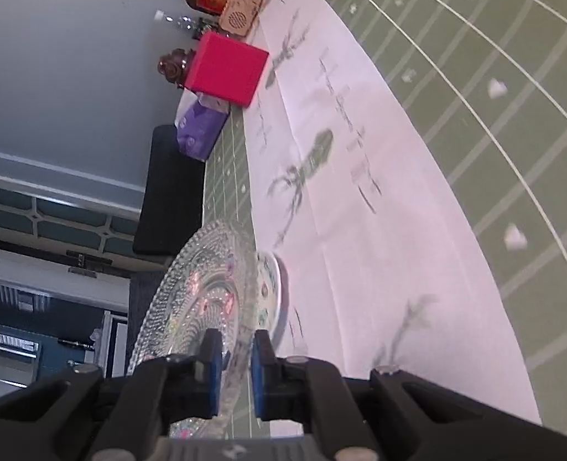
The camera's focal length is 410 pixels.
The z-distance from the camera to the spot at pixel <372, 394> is 8.6cm.
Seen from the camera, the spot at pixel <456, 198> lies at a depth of 26.9cm.
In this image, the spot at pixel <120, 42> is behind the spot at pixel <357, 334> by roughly 64.8cm.
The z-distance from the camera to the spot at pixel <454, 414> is 7.1cm.
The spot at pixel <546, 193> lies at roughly 20.3cm from the camera.
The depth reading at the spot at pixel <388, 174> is 34.3cm.
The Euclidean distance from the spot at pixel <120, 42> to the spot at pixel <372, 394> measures 114.0cm.
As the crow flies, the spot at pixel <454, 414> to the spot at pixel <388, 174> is 29.0cm.
